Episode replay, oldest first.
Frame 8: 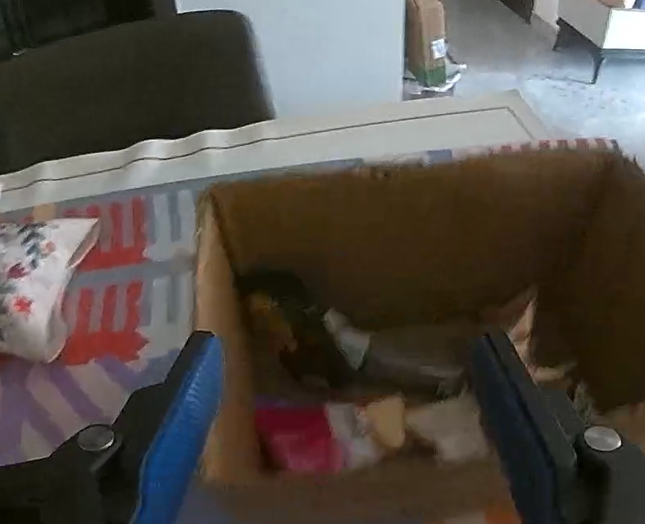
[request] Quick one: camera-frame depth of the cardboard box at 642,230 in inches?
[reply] 9.4 inches.
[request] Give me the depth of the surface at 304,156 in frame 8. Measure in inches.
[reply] 20.0 inches.
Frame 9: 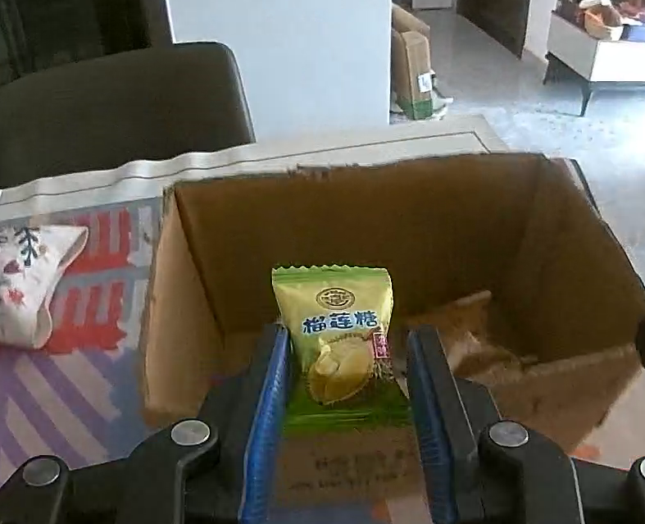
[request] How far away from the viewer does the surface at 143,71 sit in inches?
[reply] 23.3 inches.
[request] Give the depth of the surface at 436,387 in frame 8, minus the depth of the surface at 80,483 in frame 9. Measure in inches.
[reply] 9.6 inches.
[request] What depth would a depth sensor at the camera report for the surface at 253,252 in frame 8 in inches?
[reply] 10.9 inches.
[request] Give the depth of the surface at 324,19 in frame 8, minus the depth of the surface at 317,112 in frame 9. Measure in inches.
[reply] -8.3 inches.
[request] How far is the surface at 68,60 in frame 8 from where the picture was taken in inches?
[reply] 20.7 inches.
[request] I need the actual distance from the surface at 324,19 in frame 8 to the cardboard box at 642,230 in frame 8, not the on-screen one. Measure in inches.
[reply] 46.5 inches.
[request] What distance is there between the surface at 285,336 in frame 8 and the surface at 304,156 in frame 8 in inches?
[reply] 10.0 inches.
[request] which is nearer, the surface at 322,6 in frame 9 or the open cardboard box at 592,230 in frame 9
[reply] The open cardboard box at 592,230 in frame 9.
